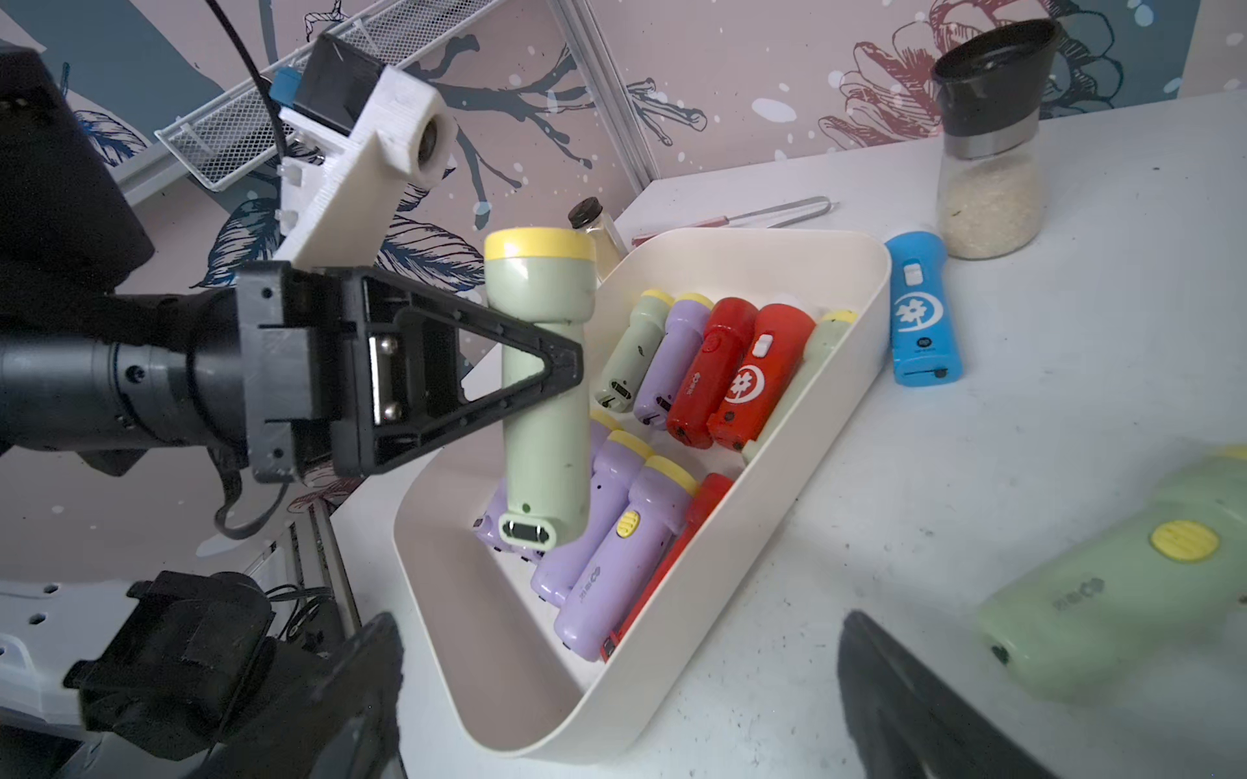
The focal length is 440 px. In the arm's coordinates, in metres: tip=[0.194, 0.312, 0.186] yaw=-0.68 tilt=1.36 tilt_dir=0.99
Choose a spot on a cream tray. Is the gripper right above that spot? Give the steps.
Cream tray: at (870, 324)
Spot straight below the gripper: below the image
Error right in the image ≈ 0.116 m
Error up in the image ≈ 0.186 m
Image right, in the arm's axes = (cos(yaw), sin(yaw)) = (cos(-0.68), sin(-0.68)) = (0.778, -0.629)
Image up, in the arm's axes = (-sin(yaw), cos(yaw)) = (0.629, 0.778)
Move = error right · image right + error up · image up = 0.116 · (0.778, -0.629) + 0.186 · (0.629, 0.778) = (0.207, 0.072) m
Target = tip + move = (0.194, 0.312) + (0.207, 0.072) = (0.401, 0.384) m
Distance to move = √(0.207² + 0.072²) = 0.219 m
Lined up (within 0.02 m)? 0.219 ≥ 0.02, so no
